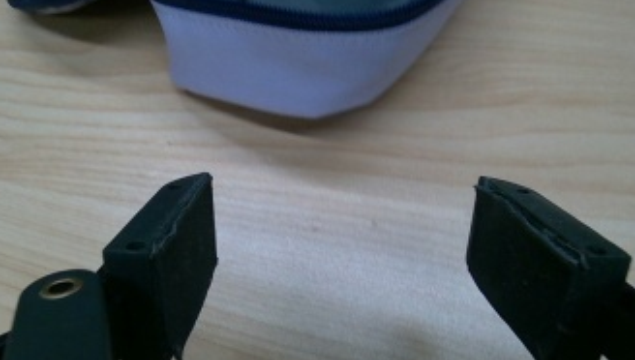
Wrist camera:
Is it the case that point (467,57) lies farther from the camera than point (142,345)?
Yes
depth of point (150,144)
Answer in a sentence.
The z-distance from the camera to point (150,144) is 0.164 meters.
depth check: point (463,291) vs point (393,132), which is farther
Answer in a sentence.
In terms of distance to the camera, between point (463,291) and point (393,132) the larger belongs to point (393,132).
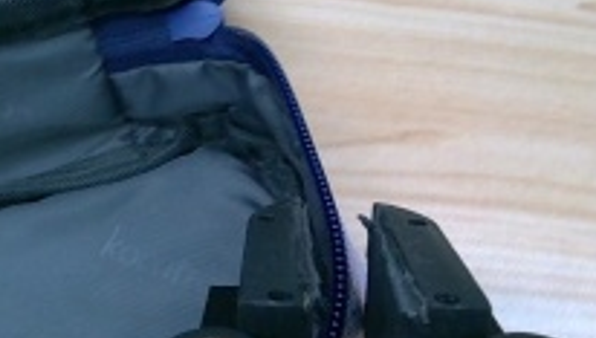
Is it the case that point (270,105) lies farther from the camera than point (394,330)?
Yes
depth of point (403,117)
Answer in a sentence.
The z-distance from the camera to point (403,117) is 0.184 meters.
depth check: point (1,336) vs point (128,4), which is farther
Answer in a sentence.
In terms of distance to the camera, between point (1,336) and point (128,4) the larger belongs to point (128,4).
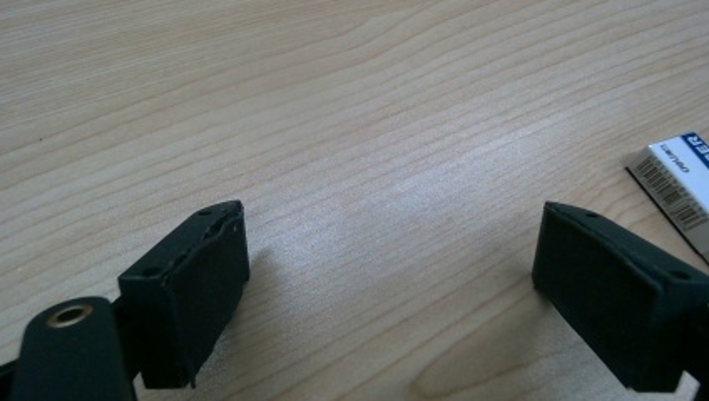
Is it the case that point (206,74) lies farther from the camera than point (484,318)?
Yes
depth of point (101,218)
Answer in a sentence.
The z-distance from the camera to point (101,218) is 0.111 meters.
depth check: point (183,316) vs point (427,311), which is farther
Answer in a sentence.
In terms of distance to the camera, between point (183,316) and point (427,311) the larger belongs to point (427,311).
